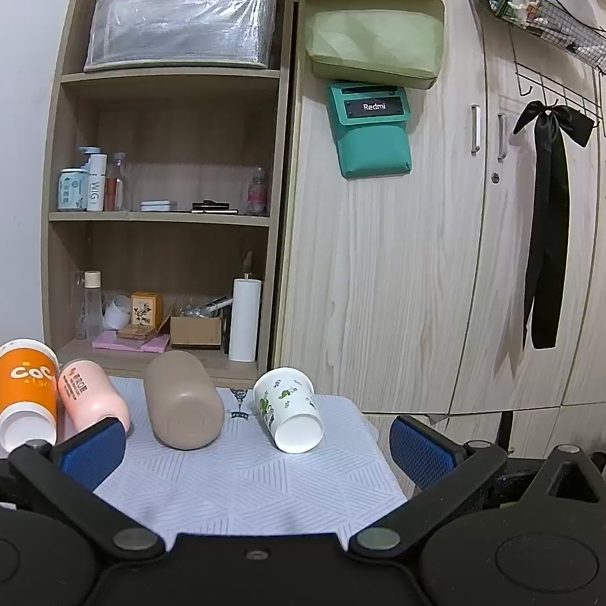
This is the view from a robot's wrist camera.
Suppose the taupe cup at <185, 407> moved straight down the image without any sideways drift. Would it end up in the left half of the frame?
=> yes
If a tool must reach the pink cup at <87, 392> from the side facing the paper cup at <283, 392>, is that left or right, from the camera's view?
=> right
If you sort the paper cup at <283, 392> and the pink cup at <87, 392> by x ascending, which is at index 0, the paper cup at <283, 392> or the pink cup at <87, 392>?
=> the pink cup
